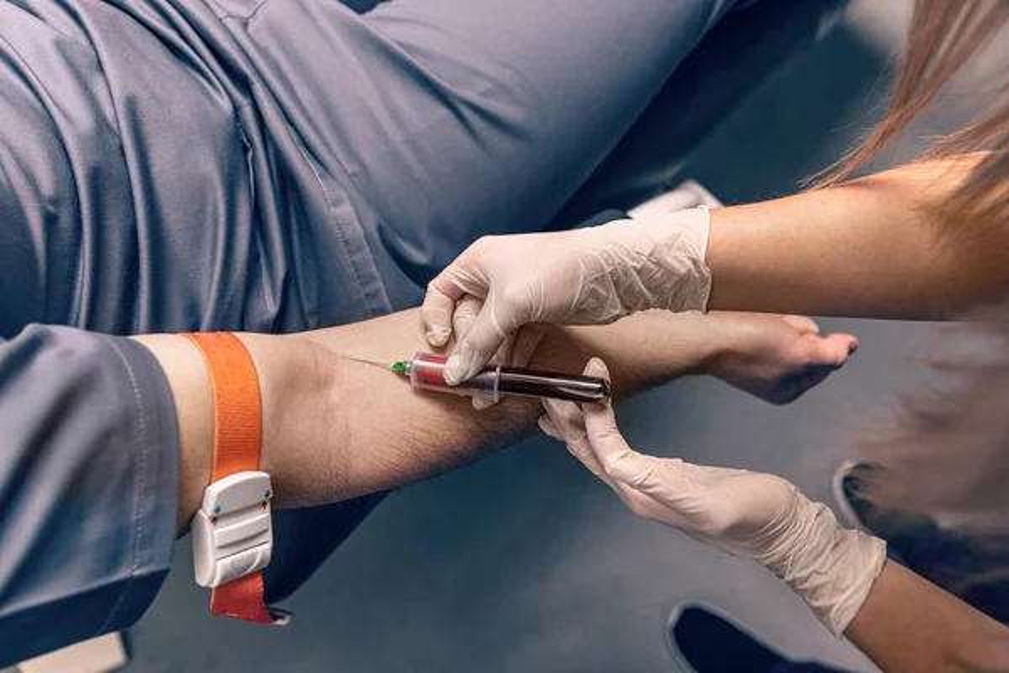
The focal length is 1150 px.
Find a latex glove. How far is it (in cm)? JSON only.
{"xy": [729, 512], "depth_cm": 62.6}
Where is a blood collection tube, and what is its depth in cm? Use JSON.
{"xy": [505, 381], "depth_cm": 62.1}
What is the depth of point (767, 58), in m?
0.820
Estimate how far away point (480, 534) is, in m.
0.758
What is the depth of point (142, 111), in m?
0.616
